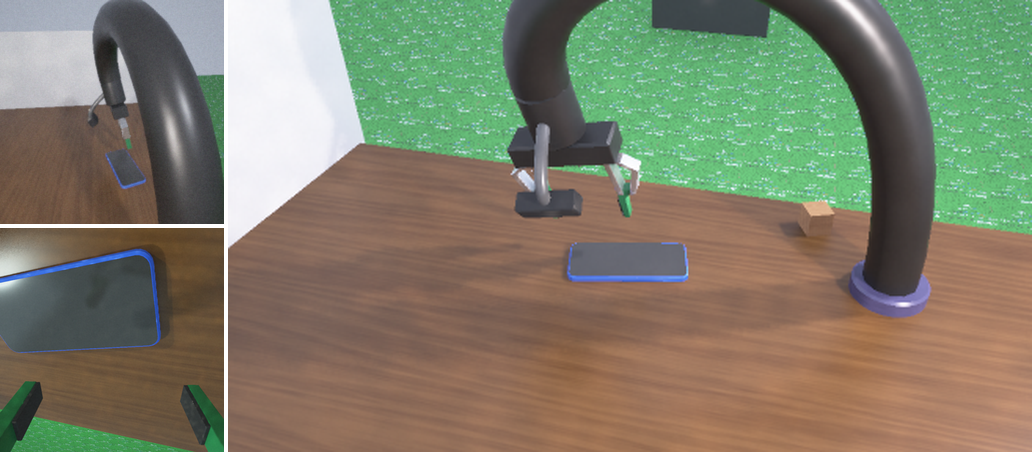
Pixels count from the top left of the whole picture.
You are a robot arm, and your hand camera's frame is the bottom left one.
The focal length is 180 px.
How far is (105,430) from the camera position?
0.267 meters

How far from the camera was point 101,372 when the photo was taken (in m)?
0.188

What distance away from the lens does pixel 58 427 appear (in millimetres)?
2236

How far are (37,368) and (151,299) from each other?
0.153 metres

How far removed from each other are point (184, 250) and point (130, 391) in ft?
0.470

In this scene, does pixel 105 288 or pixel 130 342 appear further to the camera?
pixel 130 342

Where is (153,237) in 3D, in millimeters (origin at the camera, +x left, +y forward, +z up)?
(-24, 105, 60)

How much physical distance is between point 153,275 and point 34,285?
8.4 centimetres

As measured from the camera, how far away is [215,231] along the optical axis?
0.320 feet

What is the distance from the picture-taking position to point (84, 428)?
6.902ft

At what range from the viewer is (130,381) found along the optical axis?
0.615 feet

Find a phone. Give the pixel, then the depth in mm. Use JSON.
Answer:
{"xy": [82, 305], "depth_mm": 133}

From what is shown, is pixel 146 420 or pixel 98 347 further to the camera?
pixel 146 420

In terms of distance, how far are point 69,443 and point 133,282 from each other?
2.847 meters

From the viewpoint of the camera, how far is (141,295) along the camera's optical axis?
119 mm

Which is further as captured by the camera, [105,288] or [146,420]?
[146,420]

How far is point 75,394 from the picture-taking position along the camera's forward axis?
0.224 metres

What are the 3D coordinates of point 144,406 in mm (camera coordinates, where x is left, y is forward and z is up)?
(-38, 210, -78)
